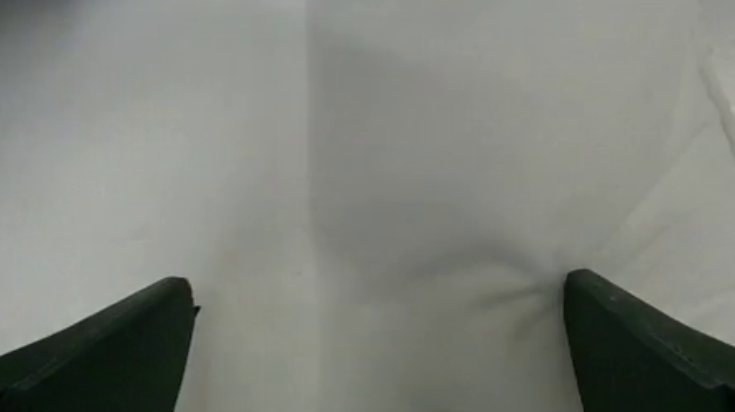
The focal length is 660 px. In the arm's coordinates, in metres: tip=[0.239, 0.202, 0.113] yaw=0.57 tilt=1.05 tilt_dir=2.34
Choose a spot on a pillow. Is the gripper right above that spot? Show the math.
Pillow: at (398, 132)
Where the gripper would land: (393, 287)
Error right in the picture: about 0.002 m
Error up in the picture: about 0.038 m
Picture right, in the arm's axes = (cos(yaw), sin(yaw)) = (cos(0.57), sin(0.57)) = (0.842, 0.540)
Picture up, in the arm's axes = (-sin(yaw), cos(yaw)) = (-0.540, 0.842)
Move = error right * picture right + error up * picture up = 0.002 * (0.842, 0.540) + 0.038 * (-0.540, 0.842) = (-0.019, 0.033) m
Goal = tip + move = (0.239, 0.202) + (-0.019, 0.033) = (0.220, 0.235) m
Length of the move = sqrt((-0.019)^2 + 0.033^2) = 0.038 m
Lined up (within 0.02 m)? 0.038 >= 0.02, so no
